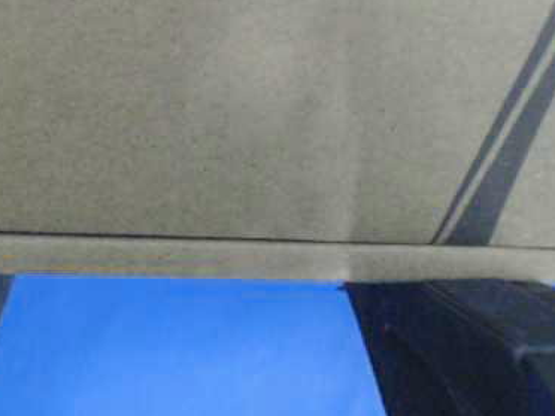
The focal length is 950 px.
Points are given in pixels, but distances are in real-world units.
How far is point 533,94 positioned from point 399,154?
0.02 m

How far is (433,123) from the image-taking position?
0.366ft

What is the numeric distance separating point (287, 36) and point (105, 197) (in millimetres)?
28

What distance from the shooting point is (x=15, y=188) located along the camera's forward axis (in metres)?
0.11

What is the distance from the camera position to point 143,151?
4.32 inches

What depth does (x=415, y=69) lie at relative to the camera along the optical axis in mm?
109

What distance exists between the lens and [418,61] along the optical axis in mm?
109

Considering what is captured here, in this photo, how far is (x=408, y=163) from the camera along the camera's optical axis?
0.11m

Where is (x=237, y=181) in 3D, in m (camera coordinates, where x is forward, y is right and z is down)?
(0.112, -0.005, -0.003)

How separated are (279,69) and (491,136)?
0.086 ft

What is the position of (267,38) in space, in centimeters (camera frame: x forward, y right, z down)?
(10.7, -0.1, -1.9)

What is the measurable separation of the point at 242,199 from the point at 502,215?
31 mm

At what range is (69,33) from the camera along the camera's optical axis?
0.343 ft

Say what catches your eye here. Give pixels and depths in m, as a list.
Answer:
- box (188, 49): 0.106 m

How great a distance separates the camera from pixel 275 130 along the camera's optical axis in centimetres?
11.0
